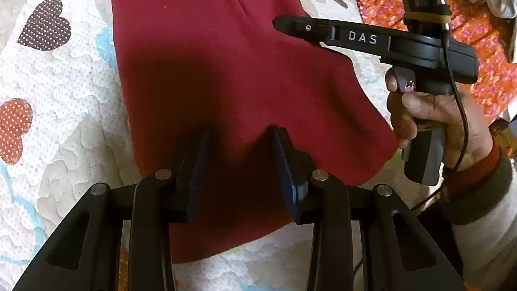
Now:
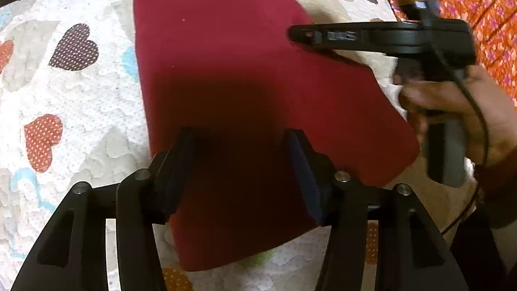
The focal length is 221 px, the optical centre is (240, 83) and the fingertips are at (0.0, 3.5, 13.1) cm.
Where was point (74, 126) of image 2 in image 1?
[45, 112]
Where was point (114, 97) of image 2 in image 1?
[88, 82]
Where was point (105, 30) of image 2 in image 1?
[78, 8]
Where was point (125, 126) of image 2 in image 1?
[100, 114]
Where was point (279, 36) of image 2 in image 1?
[264, 27]
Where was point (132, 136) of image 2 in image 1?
[107, 125]
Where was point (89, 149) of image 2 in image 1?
[62, 139]
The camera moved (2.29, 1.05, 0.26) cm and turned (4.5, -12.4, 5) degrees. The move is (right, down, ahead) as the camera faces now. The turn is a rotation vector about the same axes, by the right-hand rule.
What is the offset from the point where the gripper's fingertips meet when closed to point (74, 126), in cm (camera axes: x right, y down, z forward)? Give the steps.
Match in image 1: (45, 112)
Lens distortion: too large to triangulate
Depth: about 16.6 cm
Right of the camera: about -16.1 cm
Down from the camera: about 4.2 cm
From the fingertips = (right, down, depth) - fingertips = (-16.1, 4.2, 16.6) - (0.0, 3.5, 13.1) = (-16.1, 0.7, 3.5) cm
Would closing now pinch that exact spot? no
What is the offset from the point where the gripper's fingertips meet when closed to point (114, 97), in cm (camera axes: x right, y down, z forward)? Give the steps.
Match in image 1: (88, 82)
Lens distortion: too large to triangulate
Depth: about 19.0 cm
Right of the camera: about -12.3 cm
Down from the camera: about 1.4 cm
From the fingertips = (right, down, depth) - fingertips = (-12.3, 1.4, 19.0) - (0.0, 3.5, 13.1) = (-12.3, -2.1, 5.9) cm
Would closing now pinch that exact spot? no
